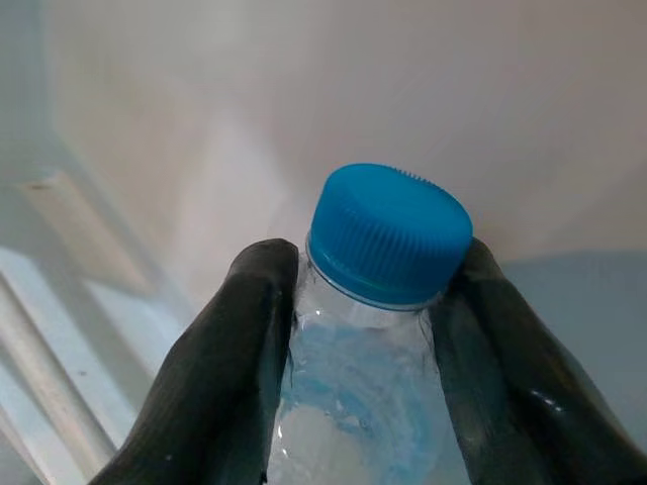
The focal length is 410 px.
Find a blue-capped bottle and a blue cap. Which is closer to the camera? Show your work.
Blue-capped bottle: at (362, 418), depth ≈ 9.8 cm
Blue cap: at (389, 239), depth ≈ 6.9 cm
Compare the depths: 6.9 < 9.8
Closer: blue cap
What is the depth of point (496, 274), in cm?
7.4
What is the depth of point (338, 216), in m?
0.07
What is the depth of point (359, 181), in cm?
7.7
